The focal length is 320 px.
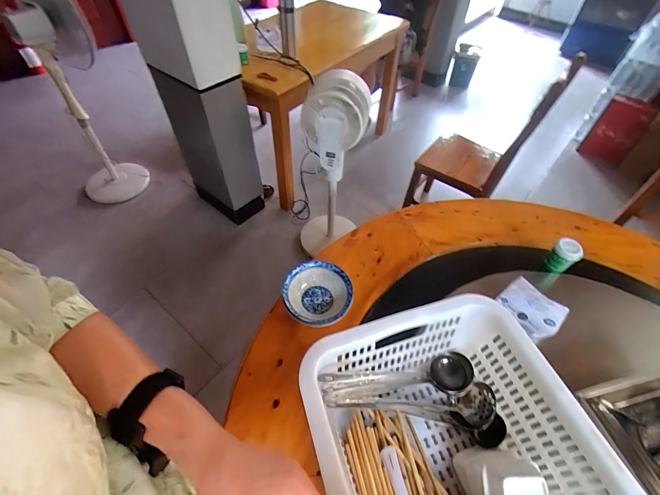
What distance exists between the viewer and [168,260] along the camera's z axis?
199.0 centimetres

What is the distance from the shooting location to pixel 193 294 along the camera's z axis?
66.75 inches

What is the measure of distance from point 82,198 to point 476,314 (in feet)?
8.686

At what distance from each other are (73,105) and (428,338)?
2.227 m

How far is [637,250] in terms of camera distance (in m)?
0.915

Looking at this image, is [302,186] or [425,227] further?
[302,186]

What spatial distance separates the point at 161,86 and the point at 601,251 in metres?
1.903

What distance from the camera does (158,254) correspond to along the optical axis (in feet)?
6.673

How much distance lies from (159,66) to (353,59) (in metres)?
0.989

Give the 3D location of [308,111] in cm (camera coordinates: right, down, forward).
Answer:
(-7.9, -50.3, 119.6)

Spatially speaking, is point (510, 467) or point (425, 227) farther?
point (425, 227)

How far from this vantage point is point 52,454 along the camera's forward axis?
18.9cm

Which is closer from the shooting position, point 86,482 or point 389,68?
point 86,482

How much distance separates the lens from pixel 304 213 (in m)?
1.992

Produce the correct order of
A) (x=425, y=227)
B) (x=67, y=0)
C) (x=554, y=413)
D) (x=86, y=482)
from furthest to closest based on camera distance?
(x=67, y=0) > (x=425, y=227) > (x=554, y=413) > (x=86, y=482)

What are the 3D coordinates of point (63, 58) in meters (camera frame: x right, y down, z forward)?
(-1.511, -1.070, 1.834)

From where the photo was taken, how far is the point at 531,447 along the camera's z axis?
0.518m

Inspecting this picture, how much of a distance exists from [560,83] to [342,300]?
3.899 ft

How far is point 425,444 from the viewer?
569mm

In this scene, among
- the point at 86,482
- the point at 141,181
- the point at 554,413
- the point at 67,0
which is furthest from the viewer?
the point at 141,181

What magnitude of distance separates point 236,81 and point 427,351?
55.78 inches

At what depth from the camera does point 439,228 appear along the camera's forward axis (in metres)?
0.960

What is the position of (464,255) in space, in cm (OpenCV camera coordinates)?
(36.1, 2.1, 87.0)
